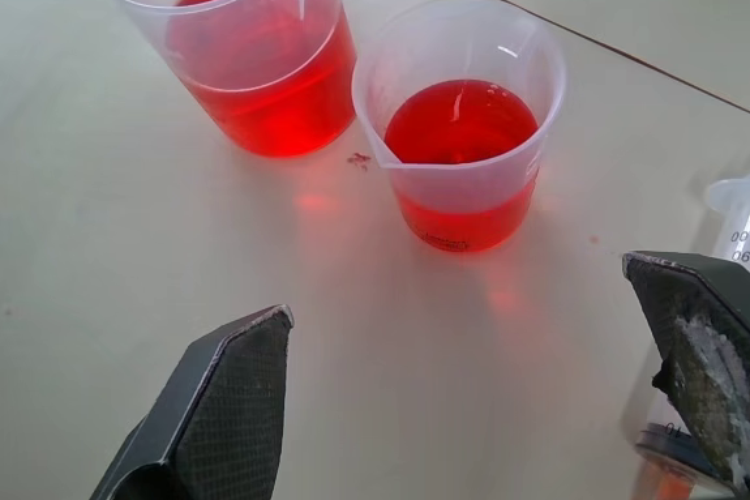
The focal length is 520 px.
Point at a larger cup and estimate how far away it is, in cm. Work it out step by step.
Location: (467, 206)
Edges: (352, 87), (542, 148)
Size in the image = √((542 − 352)² + (148 − 87)²) = 200 px
True size ≈ 7.3 cm
Distance = focal length × true size ÷ size in the image = 520 × 7.3 ÷ 200 = 19.0 cm
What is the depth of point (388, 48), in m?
0.20
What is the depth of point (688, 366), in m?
0.08
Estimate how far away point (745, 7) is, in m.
0.29
